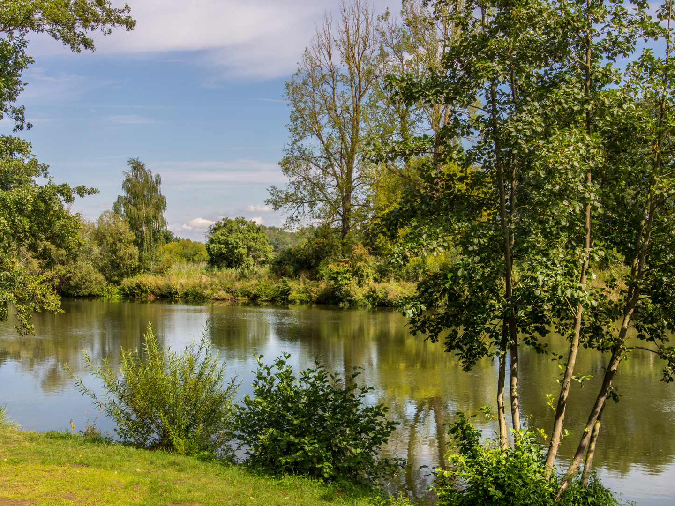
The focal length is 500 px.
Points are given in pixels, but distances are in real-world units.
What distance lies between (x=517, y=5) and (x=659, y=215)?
2.61 meters

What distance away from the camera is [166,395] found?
21.4ft

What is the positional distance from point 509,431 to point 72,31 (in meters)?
13.3

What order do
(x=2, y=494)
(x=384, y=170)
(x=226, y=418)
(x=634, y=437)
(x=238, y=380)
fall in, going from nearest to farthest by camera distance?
(x=2, y=494), (x=226, y=418), (x=634, y=437), (x=238, y=380), (x=384, y=170)

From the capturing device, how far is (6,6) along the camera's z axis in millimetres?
10673

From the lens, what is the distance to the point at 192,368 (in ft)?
22.1

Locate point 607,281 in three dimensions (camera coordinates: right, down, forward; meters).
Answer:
(3.35, 0.36, 6.37)

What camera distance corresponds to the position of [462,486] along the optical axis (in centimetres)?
638

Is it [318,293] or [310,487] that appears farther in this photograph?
[318,293]

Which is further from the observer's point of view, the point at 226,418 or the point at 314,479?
the point at 226,418

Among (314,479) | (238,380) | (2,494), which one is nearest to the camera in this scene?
(2,494)

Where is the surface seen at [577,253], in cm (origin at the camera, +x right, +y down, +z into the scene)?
(226, 1, 484)

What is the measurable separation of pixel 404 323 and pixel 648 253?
57.9 ft

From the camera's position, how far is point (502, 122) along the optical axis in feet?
17.4

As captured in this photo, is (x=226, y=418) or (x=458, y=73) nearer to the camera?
(x=458, y=73)

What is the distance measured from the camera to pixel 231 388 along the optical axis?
6982 mm

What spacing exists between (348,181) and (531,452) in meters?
29.4

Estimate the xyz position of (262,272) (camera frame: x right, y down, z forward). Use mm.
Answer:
(-5552, 1442, 37256)

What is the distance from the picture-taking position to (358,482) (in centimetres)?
565

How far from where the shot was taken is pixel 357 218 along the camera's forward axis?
32.4 m

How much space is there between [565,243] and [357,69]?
30.7 meters

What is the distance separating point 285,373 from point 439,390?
5.98m

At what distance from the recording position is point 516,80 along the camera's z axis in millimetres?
5395
